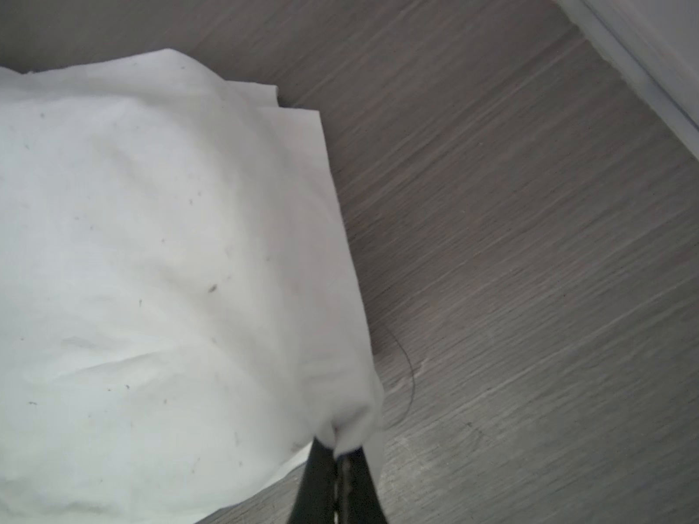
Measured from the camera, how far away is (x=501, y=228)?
7.27 inches

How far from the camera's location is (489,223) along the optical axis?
0.186 m

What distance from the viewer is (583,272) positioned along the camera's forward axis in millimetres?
175

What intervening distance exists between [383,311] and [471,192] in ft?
0.298

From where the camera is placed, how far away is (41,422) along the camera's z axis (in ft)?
0.666

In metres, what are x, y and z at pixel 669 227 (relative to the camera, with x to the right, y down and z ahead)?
(0.177, -0.018, 0.170)

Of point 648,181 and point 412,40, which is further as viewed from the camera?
point 412,40

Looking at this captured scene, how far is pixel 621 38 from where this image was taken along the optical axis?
0.598ft

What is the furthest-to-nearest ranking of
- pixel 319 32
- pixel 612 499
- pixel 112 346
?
pixel 319 32 > pixel 112 346 > pixel 612 499

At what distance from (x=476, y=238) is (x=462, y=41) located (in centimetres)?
12.4

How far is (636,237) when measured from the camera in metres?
0.172

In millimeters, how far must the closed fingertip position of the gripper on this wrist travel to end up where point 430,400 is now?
110

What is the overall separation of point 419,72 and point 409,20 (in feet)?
0.119

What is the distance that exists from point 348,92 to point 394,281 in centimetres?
12.9

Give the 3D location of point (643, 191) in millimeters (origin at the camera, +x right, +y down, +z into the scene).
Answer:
(167, -38, 174)

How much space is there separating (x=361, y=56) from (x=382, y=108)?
0.041 meters

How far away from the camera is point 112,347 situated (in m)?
0.190

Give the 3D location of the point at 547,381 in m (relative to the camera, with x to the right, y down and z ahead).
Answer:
(0.114, 0.065, 0.174)

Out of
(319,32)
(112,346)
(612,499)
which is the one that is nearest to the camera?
(612,499)

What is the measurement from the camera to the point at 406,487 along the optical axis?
182mm

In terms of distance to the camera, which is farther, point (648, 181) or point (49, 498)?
point (49, 498)

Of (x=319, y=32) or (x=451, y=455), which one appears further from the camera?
(x=319, y=32)

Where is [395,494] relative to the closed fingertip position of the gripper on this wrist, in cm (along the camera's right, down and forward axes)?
(3.3, 8.5, 8.9)

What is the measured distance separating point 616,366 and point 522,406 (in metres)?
0.054

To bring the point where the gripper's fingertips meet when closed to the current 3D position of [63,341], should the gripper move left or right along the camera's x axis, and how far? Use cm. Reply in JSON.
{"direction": "left", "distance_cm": 19.6}

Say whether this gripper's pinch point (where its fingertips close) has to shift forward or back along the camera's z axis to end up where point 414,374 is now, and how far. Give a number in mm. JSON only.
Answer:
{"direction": "forward", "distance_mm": 93}

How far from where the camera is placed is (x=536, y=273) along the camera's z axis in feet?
0.589
